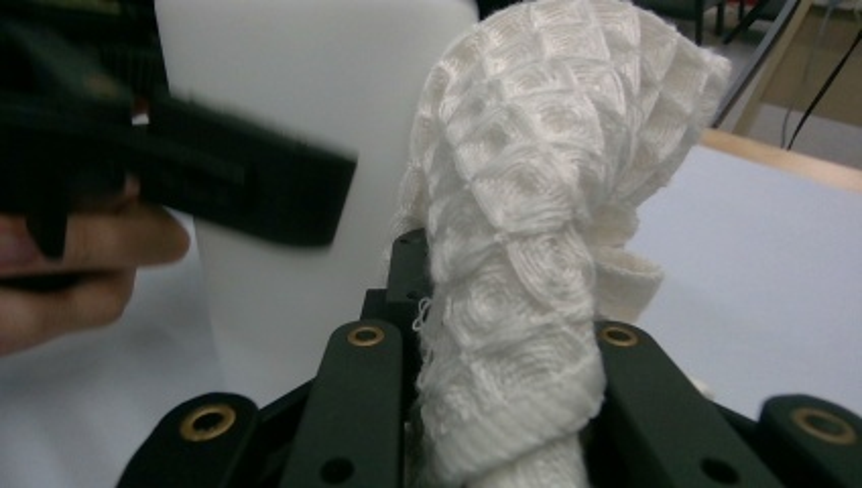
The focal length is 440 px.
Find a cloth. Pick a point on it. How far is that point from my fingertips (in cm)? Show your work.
Where the fingertips would meet: at (465, 269), depth ≈ 11.2 cm
Cloth: at (572, 92), depth ≈ 7.1 cm
Forward = object depth - fingertip depth = 7.1 - 11.2 = -4.1 cm
Right of the fingertips ≈ 1.4 cm
Down from the fingertips ≈ -3.1 cm
Distance = √(forward² + right² + down²) = √((-4.1)² + 1.4² + (-3.1)²) = 5.3 cm
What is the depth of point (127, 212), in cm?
14.4
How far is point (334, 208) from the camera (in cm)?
10.0
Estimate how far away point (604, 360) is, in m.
0.071
